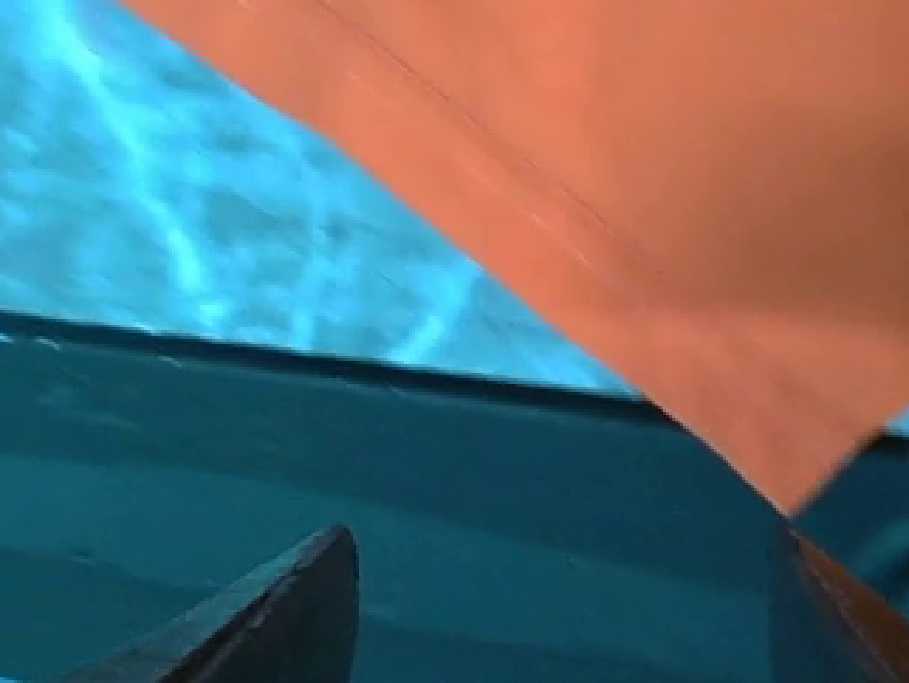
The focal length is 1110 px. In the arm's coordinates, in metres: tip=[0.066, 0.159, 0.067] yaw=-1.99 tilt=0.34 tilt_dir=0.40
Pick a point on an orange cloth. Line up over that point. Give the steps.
Orange cloth: pixel (808, 69)
Where the gripper would land: (648, 338)
Error right in the image: about 0.022 m
Error up in the image: about 0.049 m
Image right, in the arm's axes = (cos(yaw), sin(yaw)) = (cos(-1.99), sin(-1.99)) = (-0.407, -0.913)
Image up, in the arm's axes = (-sin(yaw), cos(yaw)) = (0.913, -0.407)
Move = error right * image right + error up * image up = 0.022 * (-0.407, -0.913) + 0.049 * (0.913, -0.407) = (0.036, -0.040) m
Target = tip + move = (0.066, 0.159) + (0.036, -0.040) = (0.102, 0.119) m
Length of the move = sqrt(0.036^2 + (-0.040)^2) = 0.054 m
Lined up to begin with (within 0.02 m)? 0.054 >= 0.02, so no
